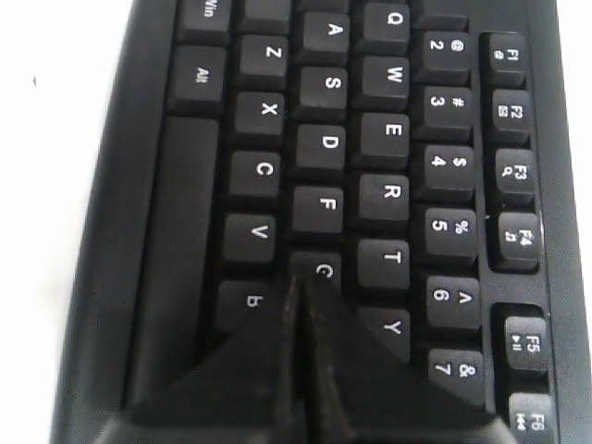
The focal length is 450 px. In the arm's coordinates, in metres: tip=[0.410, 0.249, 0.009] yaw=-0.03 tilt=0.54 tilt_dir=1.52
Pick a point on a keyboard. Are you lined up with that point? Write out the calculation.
Keyboard: pixel (375, 147)
Spot straight below the gripper: (300, 330)
Error right in the image ≈ 0.021 m
Error up in the image ≈ 0.053 m
Image right, in the arm's axes = (cos(yaw), sin(yaw)) = (cos(-0.03), sin(-0.03)) = (1.000, -0.030)
Image up, in the arm's axes = (-sin(yaw), cos(yaw)) = (0.030, 1.000)
Move = error right × image right + error up × image up = 0.021 × (1.000, -0.030) + 0.053 × (0.030, 1.000) = (0.023, 0.052) m
New position = tip + move = (0.410, 0.249) + (0.023, 0.052) = (0.433, 0.301) m
Distance to move = √(0.023² + 0.052²) = 0.057 m
Lined up (within 0.02 m)? 0.057 ≥ 0.02, so no
